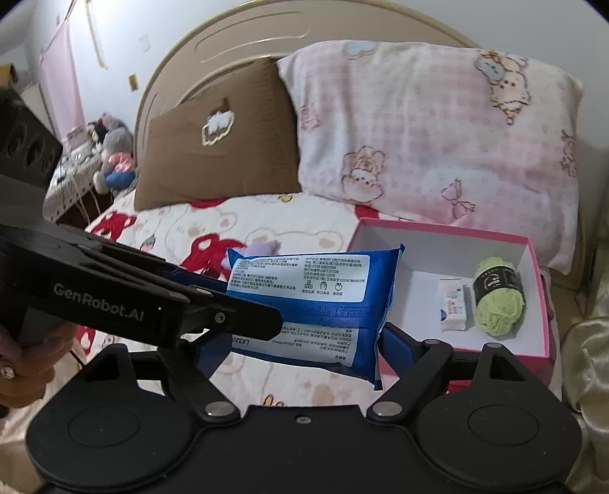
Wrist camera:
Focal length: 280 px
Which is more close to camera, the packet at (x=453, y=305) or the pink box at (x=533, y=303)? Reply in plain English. Of the pink box at (x=533, y=303) and the packet at (x=453, y=305), the one nearer the lens is the pink box.
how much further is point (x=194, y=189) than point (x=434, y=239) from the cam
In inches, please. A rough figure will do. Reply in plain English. With point (x=434, y=239) set to zero depth, point (x=194, y=189) sits at 15 inches.
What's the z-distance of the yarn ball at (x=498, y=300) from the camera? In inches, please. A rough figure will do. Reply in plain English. Along the camera's viewing axis, the yarn ball at (x=498, y=300) is 13 inches out.
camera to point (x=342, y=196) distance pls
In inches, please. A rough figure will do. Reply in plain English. The range from the camera to point (x=342, y=196) is 25 inches.
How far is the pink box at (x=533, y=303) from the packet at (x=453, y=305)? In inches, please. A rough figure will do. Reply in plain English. Taking depth into account, the pink box at (x=533, y=303) and the packet at (x=453, y=305) are 5 inches apart.
